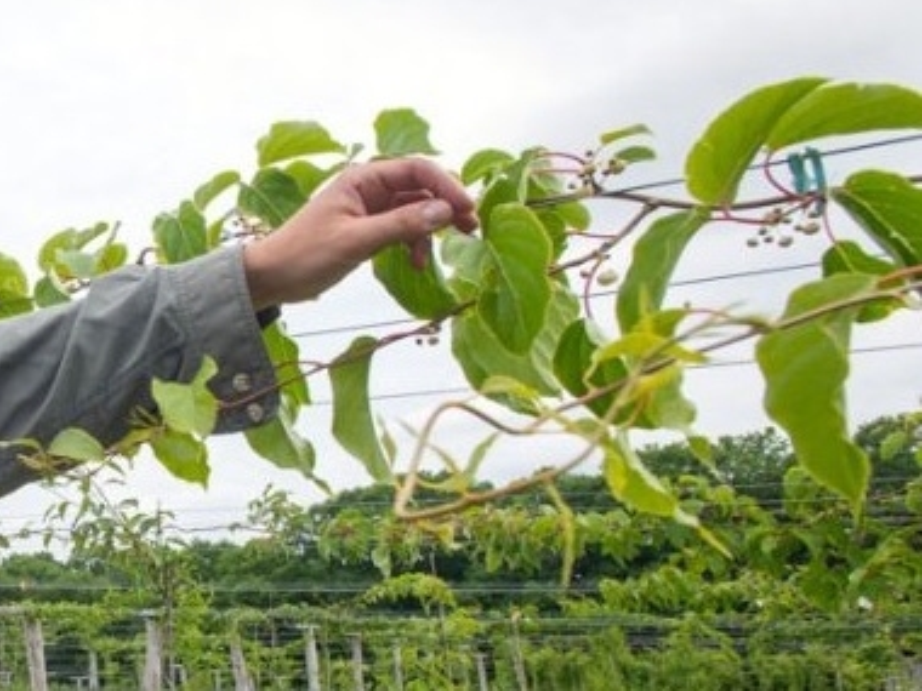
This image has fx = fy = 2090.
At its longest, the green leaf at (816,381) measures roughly 0.12 m.
